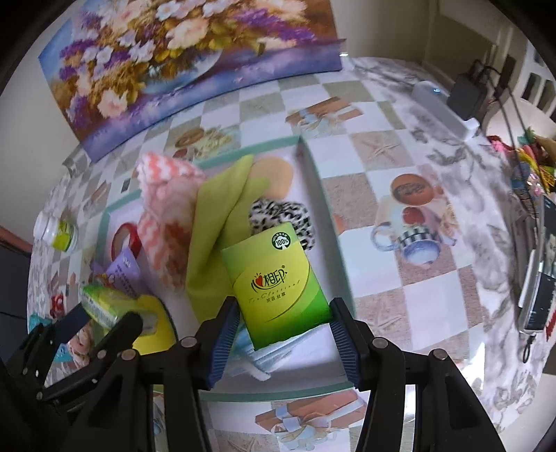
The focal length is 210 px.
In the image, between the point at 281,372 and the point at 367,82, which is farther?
the point at 367,82

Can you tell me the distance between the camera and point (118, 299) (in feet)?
0.414

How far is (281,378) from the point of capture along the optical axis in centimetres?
15.5

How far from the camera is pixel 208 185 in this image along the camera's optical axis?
19.2 cm

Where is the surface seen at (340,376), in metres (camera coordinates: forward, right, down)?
(0.148, 0.048, 0.108)

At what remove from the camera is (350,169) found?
8.15 inches

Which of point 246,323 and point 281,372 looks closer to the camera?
point 246,323

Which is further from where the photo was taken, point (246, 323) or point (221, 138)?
point (221, 138)

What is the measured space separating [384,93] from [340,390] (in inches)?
14.66

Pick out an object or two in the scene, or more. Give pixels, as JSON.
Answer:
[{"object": "pale blue cloth", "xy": [264, 351]}]

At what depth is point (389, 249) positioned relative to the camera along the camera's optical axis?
17.5 cm

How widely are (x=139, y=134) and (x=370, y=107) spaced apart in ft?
1.382

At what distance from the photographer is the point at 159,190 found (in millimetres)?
172

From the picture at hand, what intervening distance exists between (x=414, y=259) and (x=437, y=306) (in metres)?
0.051

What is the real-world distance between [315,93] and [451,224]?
25.1 cm

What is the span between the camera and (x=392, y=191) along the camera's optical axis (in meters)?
0.191

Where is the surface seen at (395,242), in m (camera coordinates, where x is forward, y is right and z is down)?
(0.176, 0.104, -0.002)
